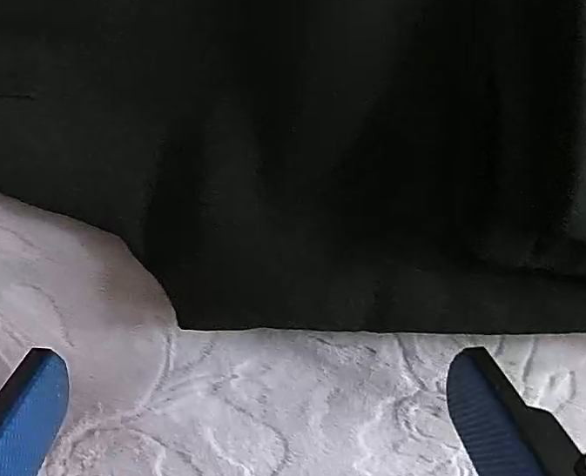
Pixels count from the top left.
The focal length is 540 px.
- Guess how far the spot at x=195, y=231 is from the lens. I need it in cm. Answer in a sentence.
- In camera coordinates, the spot at x=195, y=231 has a depth of 14.7 cm.
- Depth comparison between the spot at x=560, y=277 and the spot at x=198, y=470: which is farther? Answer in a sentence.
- Between the spot at x=560, y=277 and the spot at x=198, y=470, the more distant from the lens is the spot at x=198, y=470.
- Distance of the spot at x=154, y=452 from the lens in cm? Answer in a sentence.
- Seen from the camera, the spot at x=154, y=452 lies at a depth of 16.4 cm.
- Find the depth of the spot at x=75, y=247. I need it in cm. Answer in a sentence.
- The depth of the spot at x=75, y=247 is 16.7 cm.
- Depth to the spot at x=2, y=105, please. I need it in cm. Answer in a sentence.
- The scene depth at the spot at x=2, y=105 is 16.1 cm.
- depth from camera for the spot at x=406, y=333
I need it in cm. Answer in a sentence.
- The distance between the lens and the spot at x=406, y=333 is 15.4 cm.
